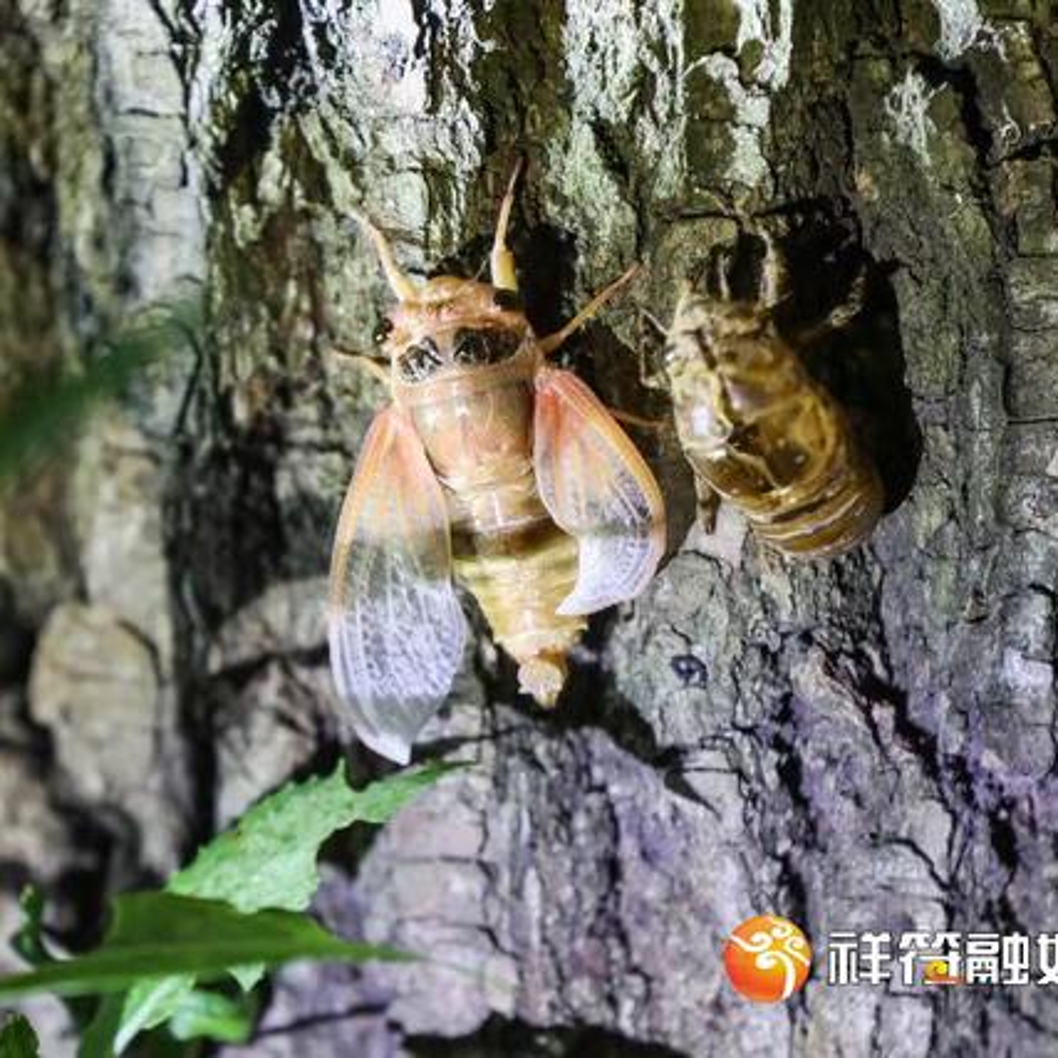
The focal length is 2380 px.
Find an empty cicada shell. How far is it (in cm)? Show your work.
Pixel: (766, 417)
Edges: (704, 278), (828, 556)
Apparent span = √((828 − 704)² + (556 − 278)²) = 304 px
Physical span ≈ 3.1 cm
Depth = focal length × physical span ÷ apparent span = 2380 × 3.1 ÷ 304 = 24.3 cm
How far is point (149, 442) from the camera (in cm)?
27.9
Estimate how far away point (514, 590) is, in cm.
25.5
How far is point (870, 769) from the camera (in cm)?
24.5
